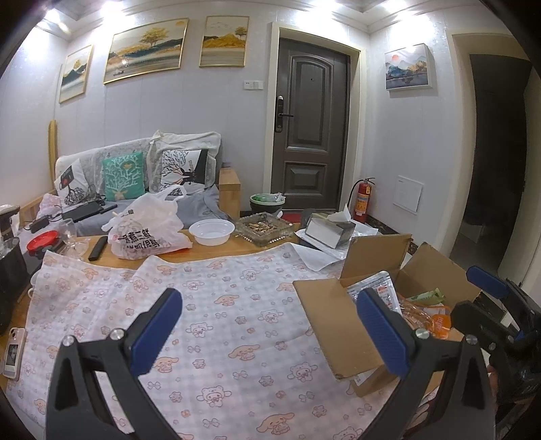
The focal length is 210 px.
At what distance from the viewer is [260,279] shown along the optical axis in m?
0.466

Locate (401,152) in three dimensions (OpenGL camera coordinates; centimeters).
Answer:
(122.2, 71.4, -154.1)

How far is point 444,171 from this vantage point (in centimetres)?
112.7

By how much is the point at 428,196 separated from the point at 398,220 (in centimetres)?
42.9

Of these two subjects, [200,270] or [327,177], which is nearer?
[200,270]

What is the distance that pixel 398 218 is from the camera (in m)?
1.702

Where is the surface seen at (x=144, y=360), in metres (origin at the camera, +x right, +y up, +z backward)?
(-0.052, -0.055, -0.062)

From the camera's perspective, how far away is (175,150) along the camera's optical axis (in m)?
1.455

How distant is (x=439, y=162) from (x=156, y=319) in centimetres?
183.7

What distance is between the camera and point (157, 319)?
8.0cm

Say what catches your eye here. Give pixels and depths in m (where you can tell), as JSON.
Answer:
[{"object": "remote", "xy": [97, 248], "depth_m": 0.500}, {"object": "phone", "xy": [13, 352]}, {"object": "glass ashtray", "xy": [263, 228]}, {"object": "wine glass", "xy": [69, 237]}, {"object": "pink cartoon-print cloth", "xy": [209, 305], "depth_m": 0.383}, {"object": "white bowl", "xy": [211, 232], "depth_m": 0.623}]

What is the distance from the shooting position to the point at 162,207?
48.3 cm

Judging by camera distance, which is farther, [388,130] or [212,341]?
[388,130]

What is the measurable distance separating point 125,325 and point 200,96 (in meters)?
1.798

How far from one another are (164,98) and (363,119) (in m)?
2.006

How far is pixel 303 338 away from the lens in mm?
318

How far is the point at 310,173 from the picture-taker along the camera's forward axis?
7.330ft

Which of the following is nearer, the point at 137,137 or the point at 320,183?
the point at 137,137
